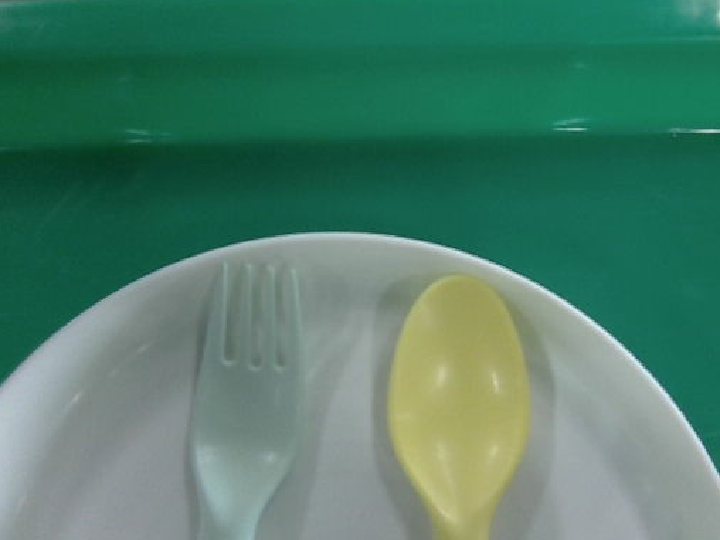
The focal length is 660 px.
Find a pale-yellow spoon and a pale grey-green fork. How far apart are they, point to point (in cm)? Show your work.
Pale-yellow spoon: at (459, 407), depth ≈ 15.5 cm
Pale grey-green fork: at (245, 421), depth ≈ 15.8 cm
Difference in the image plane ≈ 5.2 cm
Depth difference = 15.8 - 15.5 = 0.3 cm
Distance = √(difference in the image plane² + depth difference²) = √(5.2² + 0.3²) = 5.2 cm
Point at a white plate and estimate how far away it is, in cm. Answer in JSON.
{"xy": [104, 506], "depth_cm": 15.8}
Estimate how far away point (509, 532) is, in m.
0.16
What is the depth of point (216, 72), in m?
0.15
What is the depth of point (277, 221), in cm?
17.2
